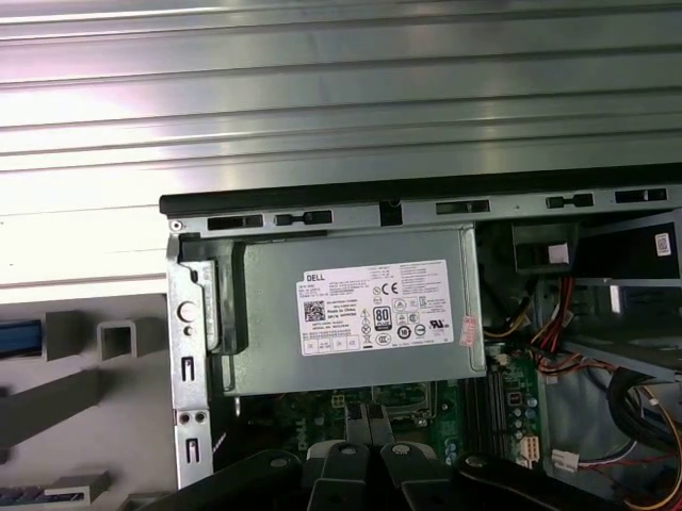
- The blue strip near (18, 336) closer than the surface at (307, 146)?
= yes
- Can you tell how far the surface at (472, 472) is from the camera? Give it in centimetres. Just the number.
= 9.9
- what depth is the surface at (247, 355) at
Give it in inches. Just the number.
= 8.4
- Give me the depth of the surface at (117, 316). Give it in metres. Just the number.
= 0.364
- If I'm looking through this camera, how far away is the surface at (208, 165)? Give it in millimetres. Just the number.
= 376
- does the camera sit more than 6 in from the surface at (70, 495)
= yes
